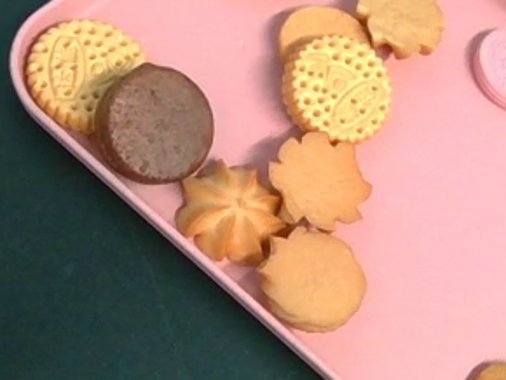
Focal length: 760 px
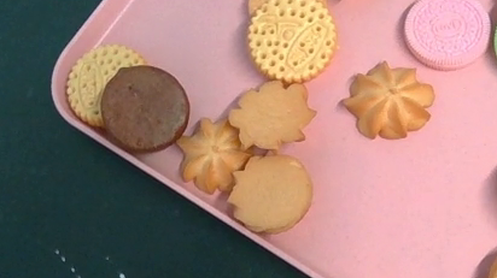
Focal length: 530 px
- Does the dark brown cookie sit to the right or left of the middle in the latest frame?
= left
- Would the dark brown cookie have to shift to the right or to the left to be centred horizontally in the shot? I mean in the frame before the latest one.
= right
